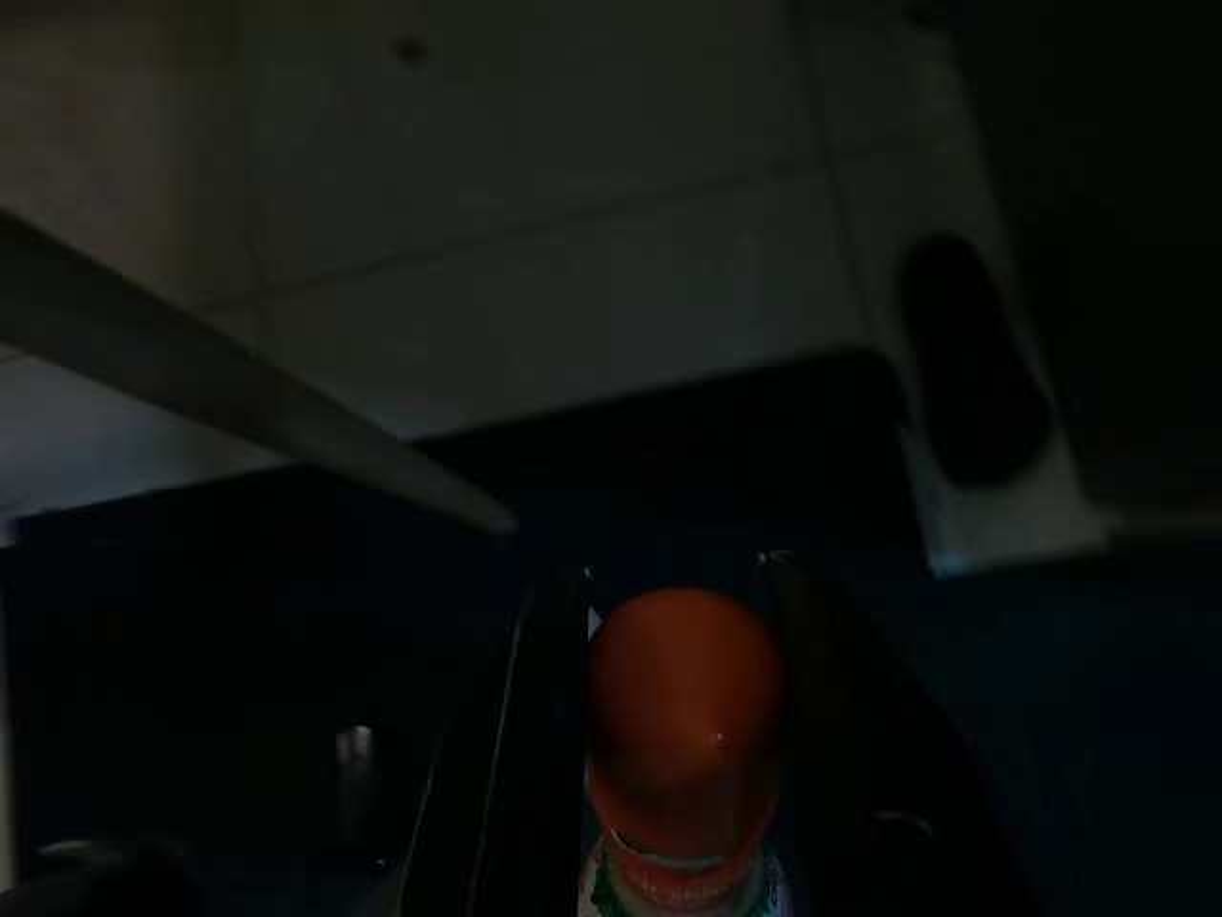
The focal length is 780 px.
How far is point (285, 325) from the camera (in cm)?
78.2
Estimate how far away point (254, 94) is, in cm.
89.2
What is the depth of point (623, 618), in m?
0.094
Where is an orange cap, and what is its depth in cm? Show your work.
Location: (684, 667)
Endpoints: (682, 858), (686, 589)
Span in the image = sqrt((686 - 682)^2 + (858 - 589)^2) = 269 px
Real span: about 3.1 cm
Depth = focal length * real span / span in the image = 780 * 3.1 / 269 = 9.0 cm
